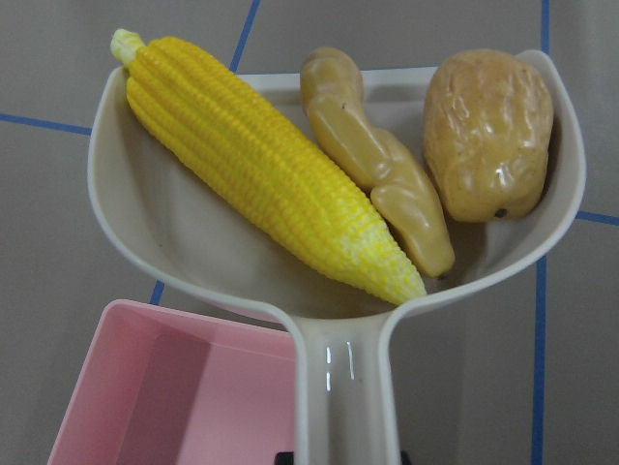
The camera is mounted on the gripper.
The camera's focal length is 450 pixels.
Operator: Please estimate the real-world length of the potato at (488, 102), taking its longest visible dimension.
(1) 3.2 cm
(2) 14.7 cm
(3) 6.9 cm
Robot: 3
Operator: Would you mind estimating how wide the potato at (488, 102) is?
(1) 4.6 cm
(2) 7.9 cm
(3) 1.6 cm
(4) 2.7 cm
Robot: 1
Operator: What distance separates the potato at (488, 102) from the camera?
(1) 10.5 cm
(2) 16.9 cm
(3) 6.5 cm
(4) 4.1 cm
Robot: 2
